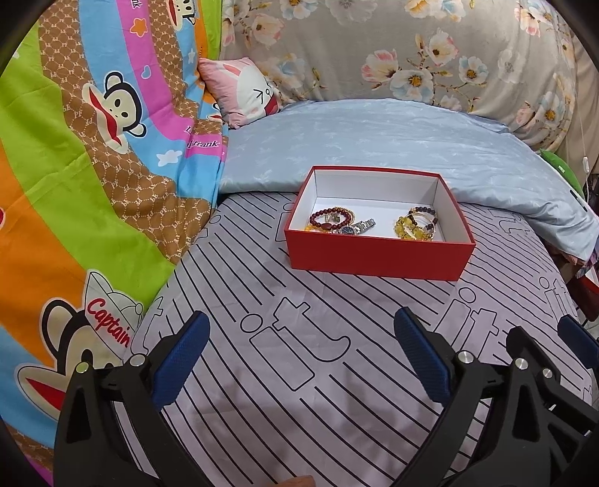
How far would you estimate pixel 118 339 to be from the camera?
0.22 meters

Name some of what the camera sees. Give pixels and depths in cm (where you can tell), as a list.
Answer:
- silver watch [356, 227]: 34.0 cm
- striped lilac bed sheet [300, 356]: 21.4 cm
- red box [376, 259]: 25.6 cm
- cartoon monkey blanket [75, 169]
- light blue duvet [393, 146]: 51.6 cm
- dark red bead bracelet [330, 221]

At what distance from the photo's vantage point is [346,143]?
541 millimetres

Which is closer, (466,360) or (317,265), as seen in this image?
(466,360)

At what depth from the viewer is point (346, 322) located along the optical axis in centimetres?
23.6

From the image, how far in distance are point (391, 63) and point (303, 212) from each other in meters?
0.98

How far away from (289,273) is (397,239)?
142 millimetres

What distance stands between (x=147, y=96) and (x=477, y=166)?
0.85 metres

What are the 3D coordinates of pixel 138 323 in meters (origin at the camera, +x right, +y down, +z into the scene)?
(-0.233, 0.116, 0.258)

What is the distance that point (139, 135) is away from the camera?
38.0cm

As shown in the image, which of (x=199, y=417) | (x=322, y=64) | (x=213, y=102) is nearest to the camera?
(x=199, y=417)

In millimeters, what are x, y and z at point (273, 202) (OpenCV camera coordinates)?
(-50, -77, 431)

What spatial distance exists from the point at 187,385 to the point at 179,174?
42.1 centimetres

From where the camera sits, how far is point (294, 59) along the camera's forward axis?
835mm

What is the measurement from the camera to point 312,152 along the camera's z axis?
20.06 inches

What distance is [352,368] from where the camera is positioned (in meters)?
0.20

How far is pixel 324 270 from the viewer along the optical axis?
0.954 ft
